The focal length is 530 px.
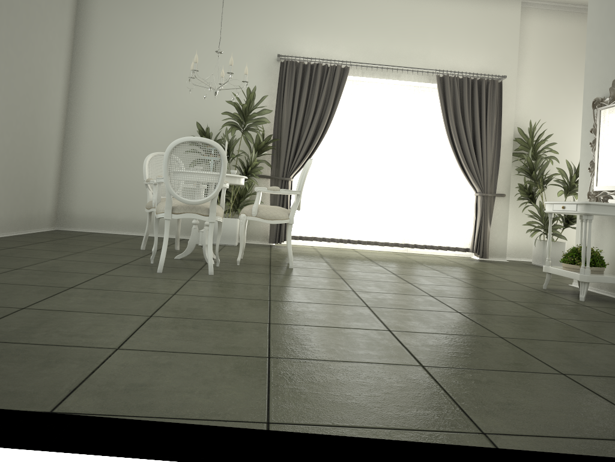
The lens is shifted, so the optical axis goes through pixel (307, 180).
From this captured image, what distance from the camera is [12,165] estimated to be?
5.97 m

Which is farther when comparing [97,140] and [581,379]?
[97,140]

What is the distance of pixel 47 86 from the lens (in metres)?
6.70

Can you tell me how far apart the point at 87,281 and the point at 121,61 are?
4.78 meters

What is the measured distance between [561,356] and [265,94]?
580 centimetres

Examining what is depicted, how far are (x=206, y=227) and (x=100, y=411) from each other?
3.55 metres

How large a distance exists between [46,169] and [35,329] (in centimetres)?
522

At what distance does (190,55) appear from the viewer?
7526 mm

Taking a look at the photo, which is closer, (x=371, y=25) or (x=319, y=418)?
(x=319, y=418)

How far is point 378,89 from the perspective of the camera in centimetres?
764

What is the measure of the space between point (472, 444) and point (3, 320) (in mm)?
1995

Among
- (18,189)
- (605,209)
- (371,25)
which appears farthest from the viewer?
(371,25)

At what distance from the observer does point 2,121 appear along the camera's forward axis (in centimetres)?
567

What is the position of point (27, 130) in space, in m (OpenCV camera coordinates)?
(-3.31, -0.60, 6.27)

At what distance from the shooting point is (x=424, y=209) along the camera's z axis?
757cm

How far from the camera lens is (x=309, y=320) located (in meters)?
2.79

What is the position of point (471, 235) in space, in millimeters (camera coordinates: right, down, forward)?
(2369, 791, 7674)

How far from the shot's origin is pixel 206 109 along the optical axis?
7.51 metres

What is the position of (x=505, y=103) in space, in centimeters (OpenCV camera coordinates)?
(292, -114, 782)

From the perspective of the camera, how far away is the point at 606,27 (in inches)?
200

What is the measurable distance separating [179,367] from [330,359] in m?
0.60

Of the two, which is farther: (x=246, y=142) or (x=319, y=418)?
(x=246, y=142)

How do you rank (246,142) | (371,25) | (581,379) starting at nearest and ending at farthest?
1. (581,379)
2. (246,142)
3. (371,25)
